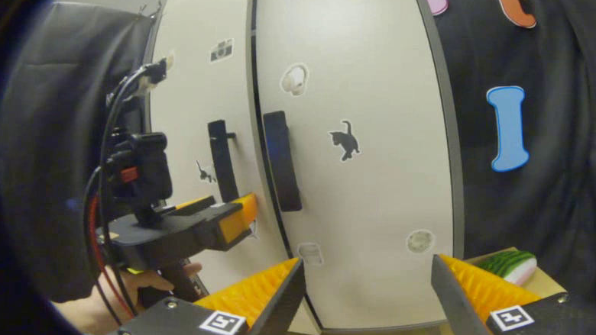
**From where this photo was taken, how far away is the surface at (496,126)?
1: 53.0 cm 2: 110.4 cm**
1

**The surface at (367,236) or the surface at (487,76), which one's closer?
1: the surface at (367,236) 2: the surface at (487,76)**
1

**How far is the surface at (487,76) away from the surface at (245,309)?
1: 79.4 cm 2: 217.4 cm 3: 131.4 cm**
1

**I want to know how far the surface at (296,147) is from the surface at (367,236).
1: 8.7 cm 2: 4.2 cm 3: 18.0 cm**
3

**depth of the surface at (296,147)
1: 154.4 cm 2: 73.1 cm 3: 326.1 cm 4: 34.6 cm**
4

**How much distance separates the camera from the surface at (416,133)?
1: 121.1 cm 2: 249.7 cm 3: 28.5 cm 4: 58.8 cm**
3

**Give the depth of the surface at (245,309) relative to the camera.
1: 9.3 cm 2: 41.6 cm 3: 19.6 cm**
1

